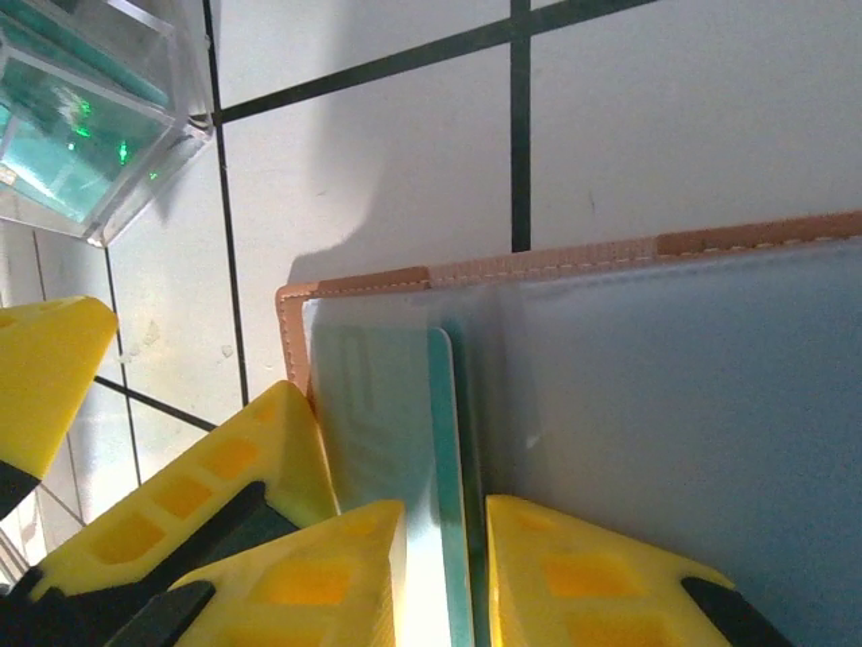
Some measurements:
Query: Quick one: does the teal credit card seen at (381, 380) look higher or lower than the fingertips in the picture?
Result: higher
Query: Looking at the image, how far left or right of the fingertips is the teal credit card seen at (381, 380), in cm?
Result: left 1.2
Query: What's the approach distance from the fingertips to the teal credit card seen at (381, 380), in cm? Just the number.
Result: 2.4
